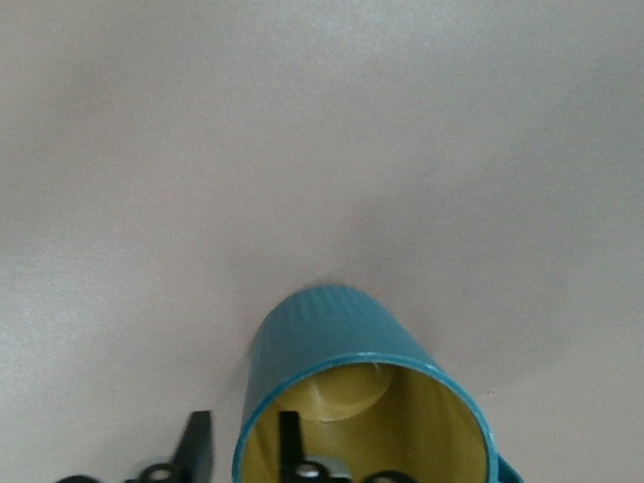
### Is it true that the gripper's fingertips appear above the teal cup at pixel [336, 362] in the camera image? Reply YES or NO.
NO.

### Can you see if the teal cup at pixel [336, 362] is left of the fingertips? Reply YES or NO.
NO.

